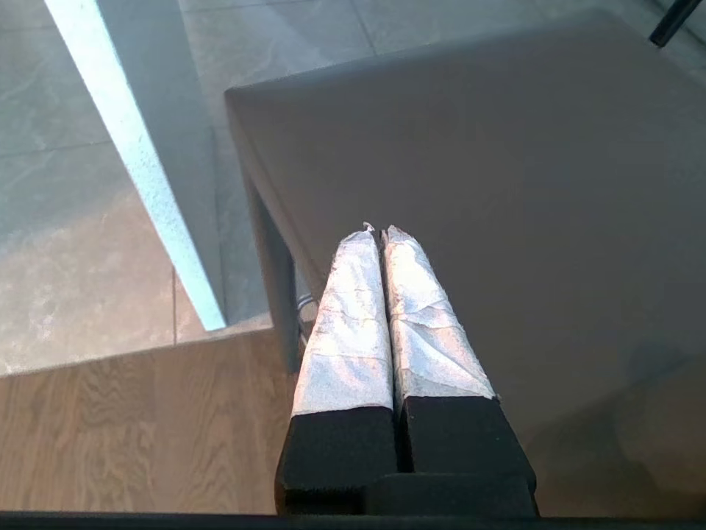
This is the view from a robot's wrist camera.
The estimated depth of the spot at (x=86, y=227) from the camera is 103 cm.
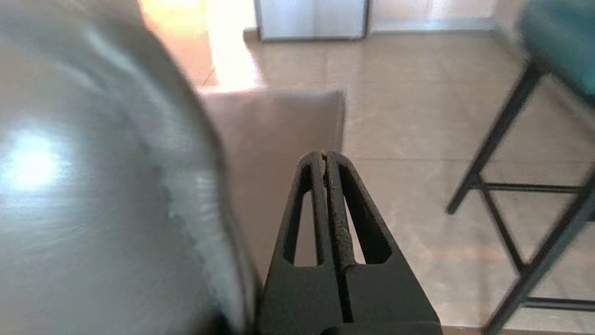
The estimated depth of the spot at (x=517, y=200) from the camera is 108 cm.
